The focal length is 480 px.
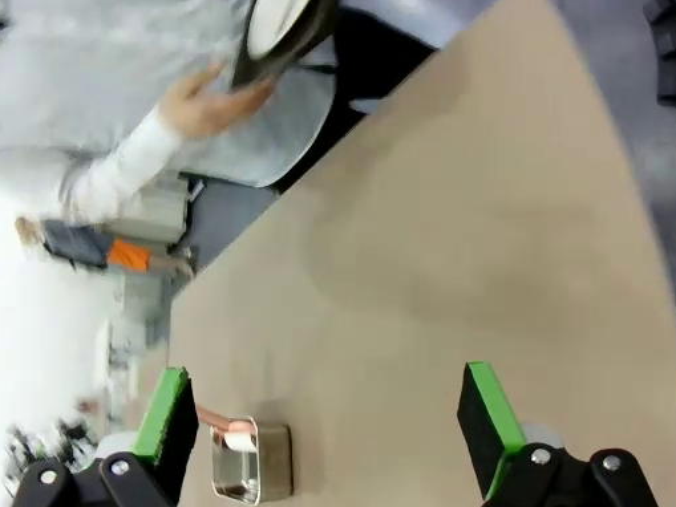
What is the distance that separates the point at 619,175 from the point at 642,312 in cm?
10.2

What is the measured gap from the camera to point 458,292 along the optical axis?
43.5cm

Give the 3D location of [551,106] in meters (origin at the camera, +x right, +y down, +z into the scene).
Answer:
(0.182, -0.125, 0.372)

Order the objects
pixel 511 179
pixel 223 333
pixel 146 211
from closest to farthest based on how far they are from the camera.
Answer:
1. pixel 511 179
2. pixel 223 333
3. pixel 146 211

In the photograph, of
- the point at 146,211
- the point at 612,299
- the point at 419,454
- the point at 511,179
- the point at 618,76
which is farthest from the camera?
the point at 146,211

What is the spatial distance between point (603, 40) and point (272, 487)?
137.6cm

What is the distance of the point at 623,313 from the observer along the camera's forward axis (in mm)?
296

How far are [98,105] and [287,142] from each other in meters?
0.32

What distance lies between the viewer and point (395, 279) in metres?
0.52

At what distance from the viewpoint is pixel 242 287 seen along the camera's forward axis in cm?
86.6

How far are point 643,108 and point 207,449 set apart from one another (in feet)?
4.32

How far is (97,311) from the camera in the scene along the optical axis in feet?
17.13

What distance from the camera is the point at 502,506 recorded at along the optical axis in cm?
7.9

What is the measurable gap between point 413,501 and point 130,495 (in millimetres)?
416

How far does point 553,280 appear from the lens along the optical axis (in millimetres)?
352

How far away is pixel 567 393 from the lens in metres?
0.32

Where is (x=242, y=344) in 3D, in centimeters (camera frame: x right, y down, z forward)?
(-16.7, 15.9, 82.3)

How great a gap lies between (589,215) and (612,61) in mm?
1105

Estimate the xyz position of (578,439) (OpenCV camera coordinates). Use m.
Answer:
(0.176, 0.137, 0.306)

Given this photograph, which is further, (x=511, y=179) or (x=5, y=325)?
(x=5, y=325)

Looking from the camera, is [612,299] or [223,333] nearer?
[612,299]

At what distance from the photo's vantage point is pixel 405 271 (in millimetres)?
505
